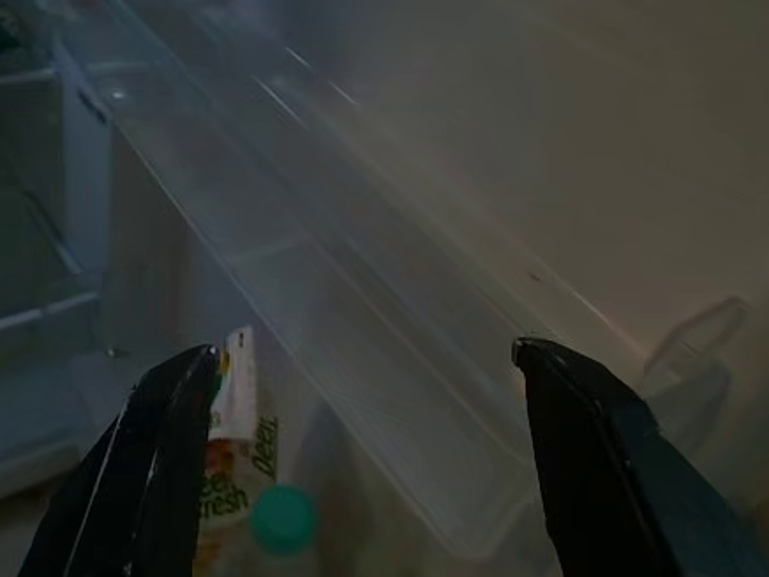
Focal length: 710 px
**Question:** How wide do my fingers need to spread to hold the green cap seen at (x=283, y=517)?
Options: 1.6 in | 1.1 in
**Answer:** 1.1 in

